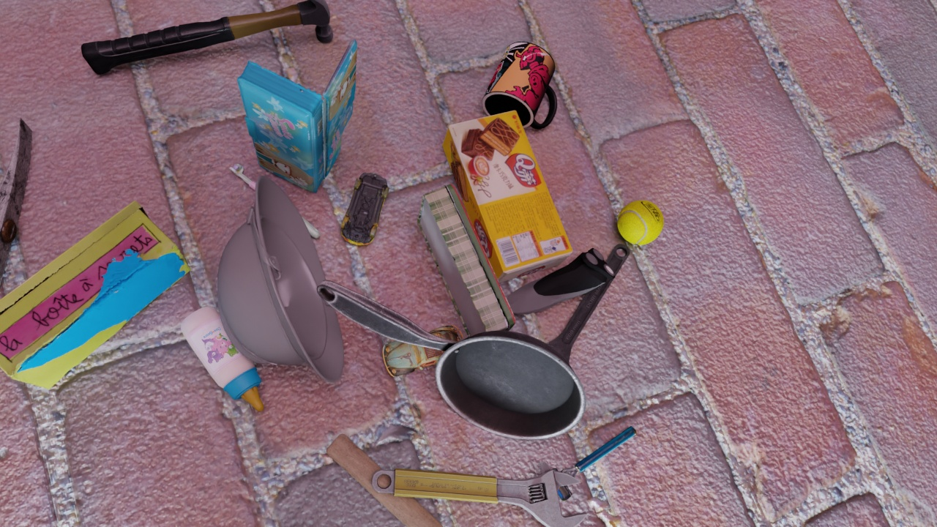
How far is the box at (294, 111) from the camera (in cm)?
85.0
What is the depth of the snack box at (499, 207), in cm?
96.1
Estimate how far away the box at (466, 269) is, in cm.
88.9
